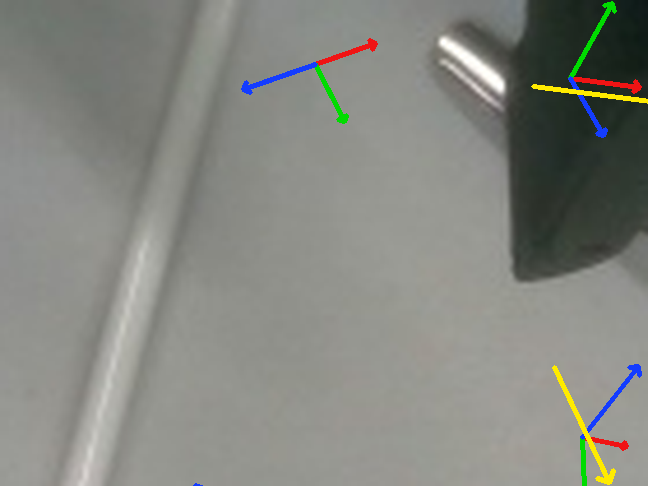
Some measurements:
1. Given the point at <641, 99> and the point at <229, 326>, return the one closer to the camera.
The point at <641, 99>, I think.
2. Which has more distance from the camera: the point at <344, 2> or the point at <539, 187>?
The point at <344, 2>.
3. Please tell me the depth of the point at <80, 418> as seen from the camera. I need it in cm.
Close to 14.9 cm.
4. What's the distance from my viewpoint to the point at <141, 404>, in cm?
The depth is 15.0 cm.
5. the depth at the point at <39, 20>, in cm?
I'd estimate 14.3 cm.
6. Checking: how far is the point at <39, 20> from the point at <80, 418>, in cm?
Just about 5.8 cm.
